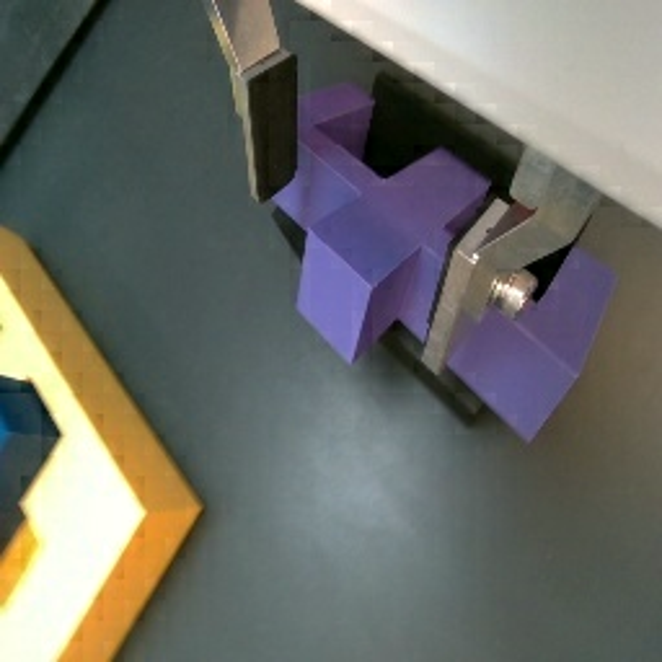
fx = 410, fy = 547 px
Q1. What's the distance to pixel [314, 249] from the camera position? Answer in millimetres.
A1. 148 mm from the camera.

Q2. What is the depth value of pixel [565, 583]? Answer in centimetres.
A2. It's roughly 18.4 cm from the lens.

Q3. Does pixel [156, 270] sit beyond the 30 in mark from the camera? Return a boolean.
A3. False

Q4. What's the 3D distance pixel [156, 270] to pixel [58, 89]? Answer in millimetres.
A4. Estimated: 184 mm.

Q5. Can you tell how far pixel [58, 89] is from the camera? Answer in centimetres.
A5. 35.0 cm from the camera.

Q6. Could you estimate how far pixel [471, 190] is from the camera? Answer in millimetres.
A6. Roughly 191 mm.

